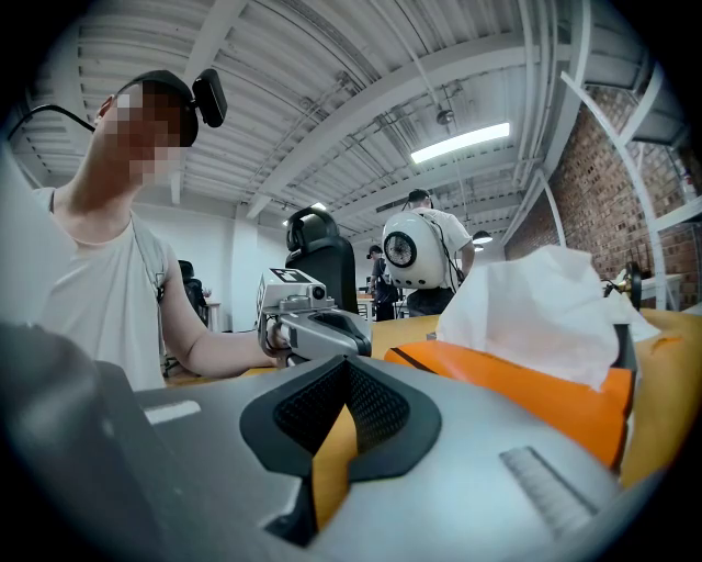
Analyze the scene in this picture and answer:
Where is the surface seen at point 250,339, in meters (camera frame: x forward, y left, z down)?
(0.275, 0.192, 0.119)

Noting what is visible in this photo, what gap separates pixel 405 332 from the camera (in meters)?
0.494

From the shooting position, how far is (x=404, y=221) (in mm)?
838

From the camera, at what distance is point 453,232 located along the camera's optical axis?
816 millimetres

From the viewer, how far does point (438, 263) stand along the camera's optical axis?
0.800m

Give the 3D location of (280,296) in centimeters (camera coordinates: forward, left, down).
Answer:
(19.2, 8.7, 2.4)

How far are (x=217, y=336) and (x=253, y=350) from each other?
10.1 centimetres

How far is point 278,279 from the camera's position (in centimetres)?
19.9

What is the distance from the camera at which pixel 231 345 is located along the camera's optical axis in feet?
0.873

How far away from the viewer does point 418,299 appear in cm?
92.7

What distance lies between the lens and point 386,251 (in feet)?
2.921

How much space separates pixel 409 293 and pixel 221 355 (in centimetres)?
96.0

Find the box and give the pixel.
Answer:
[528, 396]
